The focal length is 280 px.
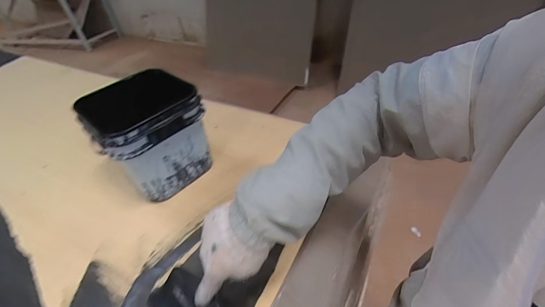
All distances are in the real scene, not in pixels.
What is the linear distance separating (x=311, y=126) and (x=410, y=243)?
1.420 meters

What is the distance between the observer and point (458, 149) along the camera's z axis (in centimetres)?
31.4

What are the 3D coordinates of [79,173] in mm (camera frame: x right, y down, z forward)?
(-472, 50, 685)

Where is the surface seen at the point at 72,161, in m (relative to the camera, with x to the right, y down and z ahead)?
(-0.513, 0.019, 0.719)

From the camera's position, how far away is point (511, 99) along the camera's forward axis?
240 mm

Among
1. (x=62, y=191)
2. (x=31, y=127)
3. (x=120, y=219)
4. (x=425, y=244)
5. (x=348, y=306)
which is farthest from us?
(x=425, y=244)

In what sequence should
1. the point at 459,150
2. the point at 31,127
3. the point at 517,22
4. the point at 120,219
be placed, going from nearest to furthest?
the point at 517,22 → the point at 459,150 → the point at 120,219 → the point at 31,127

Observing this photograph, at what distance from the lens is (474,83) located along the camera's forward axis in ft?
0.912

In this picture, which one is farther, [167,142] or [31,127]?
[31,127]

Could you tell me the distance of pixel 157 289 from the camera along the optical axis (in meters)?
0.477

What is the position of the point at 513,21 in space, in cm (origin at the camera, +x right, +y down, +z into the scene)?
(23.1, -12.6, 26.8)

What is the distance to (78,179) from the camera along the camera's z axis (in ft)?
2.211

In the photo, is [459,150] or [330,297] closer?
[459,150]

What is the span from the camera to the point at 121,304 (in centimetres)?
46.6

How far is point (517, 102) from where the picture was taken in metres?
0.235

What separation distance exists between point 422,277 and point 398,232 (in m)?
1.262

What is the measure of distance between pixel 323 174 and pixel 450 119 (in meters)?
0.152

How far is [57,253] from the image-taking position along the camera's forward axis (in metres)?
0.539

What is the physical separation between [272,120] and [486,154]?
554mm

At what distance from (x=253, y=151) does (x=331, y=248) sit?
1.035 ft

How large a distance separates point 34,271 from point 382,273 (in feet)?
4.526

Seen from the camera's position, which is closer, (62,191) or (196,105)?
(196,105)

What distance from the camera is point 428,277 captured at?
37.2 centimetres
